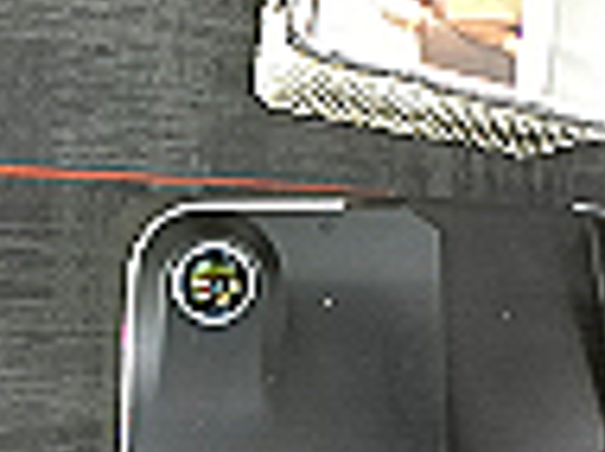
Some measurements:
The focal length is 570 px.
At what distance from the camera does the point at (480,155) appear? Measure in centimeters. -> 74.4
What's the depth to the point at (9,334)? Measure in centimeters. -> 59.0
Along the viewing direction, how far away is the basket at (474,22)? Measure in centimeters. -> 62.3
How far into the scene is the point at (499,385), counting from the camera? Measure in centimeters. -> 45.8
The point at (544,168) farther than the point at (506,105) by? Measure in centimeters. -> 19.6
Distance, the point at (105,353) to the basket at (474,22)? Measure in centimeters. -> 53.5
